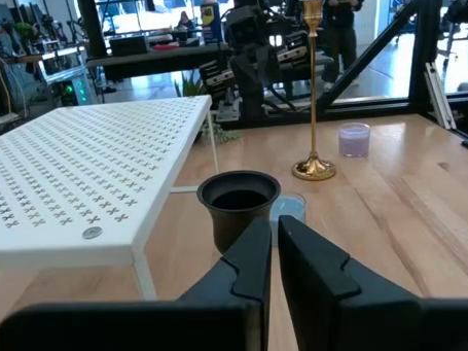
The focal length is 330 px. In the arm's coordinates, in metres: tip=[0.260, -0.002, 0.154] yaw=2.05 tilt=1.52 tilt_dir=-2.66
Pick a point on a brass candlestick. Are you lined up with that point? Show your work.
Brass candlestick: at (313, 170)
Going straight down, the gripper lands: below the image
Gap right in the image ≈ 0.086 m
Gap up in the image ≈ 0.365 m
Image right, in the arm's axes = (cos(yaw), sin(yaw)) = (cos(2.05), sin(2.05)) = (-0.461, 0.887)
Image up, in the arm's axes = (-sin(yaw), cos(yaw)) = (-0.887, -0.461)
Move = gap right × image right + gap up × image up = 0.086 × (-0.461, 0.887) + 0.365 × (-0.887, -0.461) = (-0.363, -0.092) m
Target = tip + move = (0.260, -0.002) + (-0.363, -0.092) = (-0.103, -0.094) m
Length of the move = √((-0.363)² + (-0.092)²) = 0.374 m
Lined up (within 0.02 m)? 0.374 ≥ 0.02, so no
